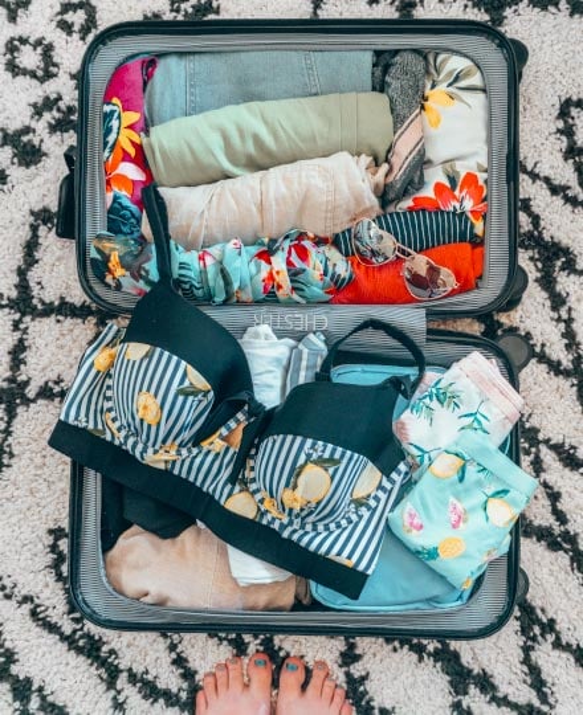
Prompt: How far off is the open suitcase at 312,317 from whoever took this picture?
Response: Approximately 1.29 m.

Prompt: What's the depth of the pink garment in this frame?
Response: Approximately 1.30 m.

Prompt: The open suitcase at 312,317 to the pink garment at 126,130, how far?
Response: Approximately 0.30 m.

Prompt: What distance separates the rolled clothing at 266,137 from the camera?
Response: Approximately 1.29 m.

